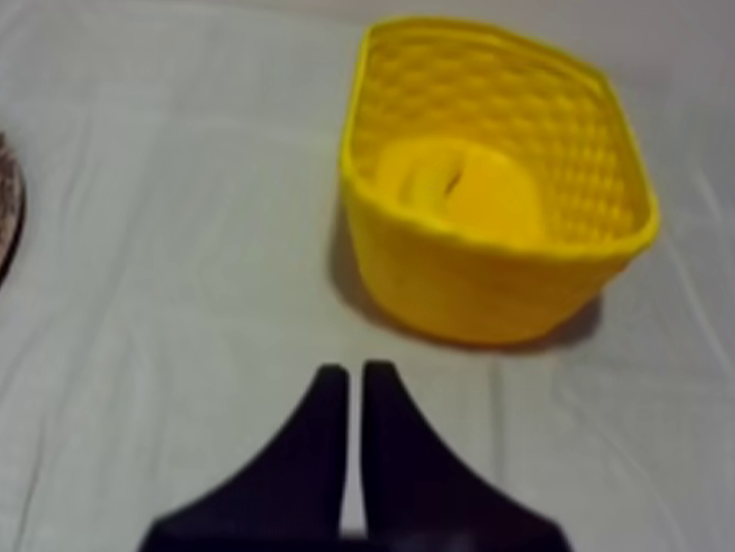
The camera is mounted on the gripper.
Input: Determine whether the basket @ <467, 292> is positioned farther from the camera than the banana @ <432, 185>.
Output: no
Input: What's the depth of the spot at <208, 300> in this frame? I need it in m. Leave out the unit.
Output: 0.36
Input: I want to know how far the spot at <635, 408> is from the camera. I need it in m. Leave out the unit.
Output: 0.36
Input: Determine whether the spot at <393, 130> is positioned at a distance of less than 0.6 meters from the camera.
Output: yes
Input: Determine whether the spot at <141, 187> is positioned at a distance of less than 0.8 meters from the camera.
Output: yes
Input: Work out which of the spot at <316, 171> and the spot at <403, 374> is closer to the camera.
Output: spot at <403, 374>
